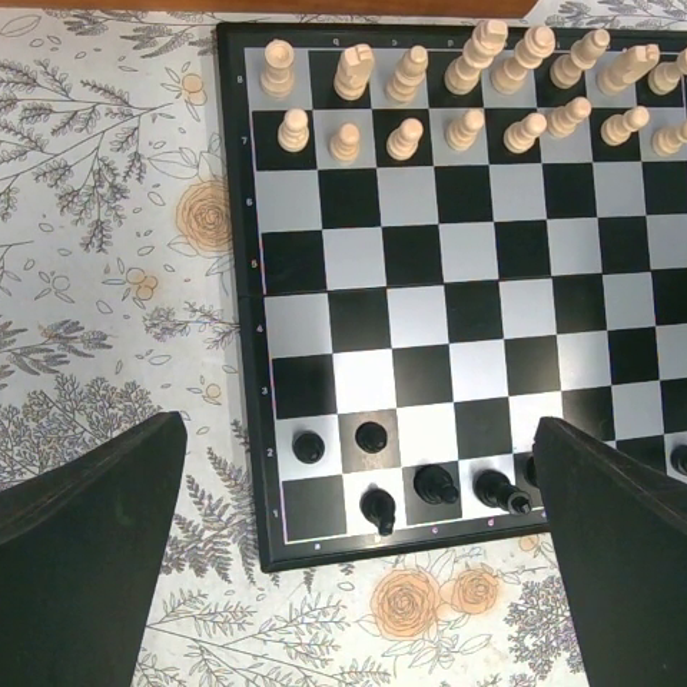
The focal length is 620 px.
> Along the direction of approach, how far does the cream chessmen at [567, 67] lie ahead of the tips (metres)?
The cream chessmen at [567, 67] is 0.253 m ahead.
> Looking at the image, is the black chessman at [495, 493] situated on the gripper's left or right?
The answer is right.
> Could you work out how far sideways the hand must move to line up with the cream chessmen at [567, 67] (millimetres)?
Maybe 110 mm right.
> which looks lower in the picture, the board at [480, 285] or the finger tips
In the picture, the finger tips appear lower than the board at [480, 285].
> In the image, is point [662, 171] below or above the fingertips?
Point [662, 171] appears above the fingertips in the image.
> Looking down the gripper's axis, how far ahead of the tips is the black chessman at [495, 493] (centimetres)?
About 6.8 cm along the axis.
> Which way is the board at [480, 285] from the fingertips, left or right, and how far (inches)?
About 2.4 in right, I think.
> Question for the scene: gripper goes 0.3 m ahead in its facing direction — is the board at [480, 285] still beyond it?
no
